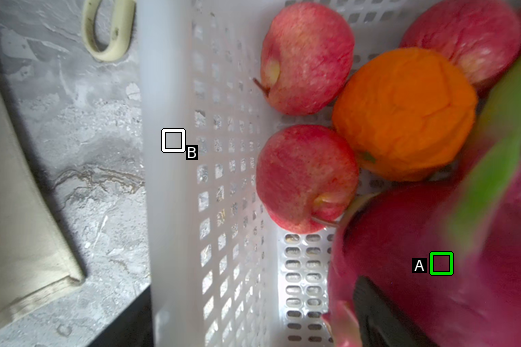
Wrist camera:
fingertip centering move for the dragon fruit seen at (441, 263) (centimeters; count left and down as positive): -7.0, -1.5
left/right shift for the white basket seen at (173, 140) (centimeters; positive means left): +3.1
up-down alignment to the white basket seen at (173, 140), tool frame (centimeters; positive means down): -5.7
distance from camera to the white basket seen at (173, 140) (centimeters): 8.1
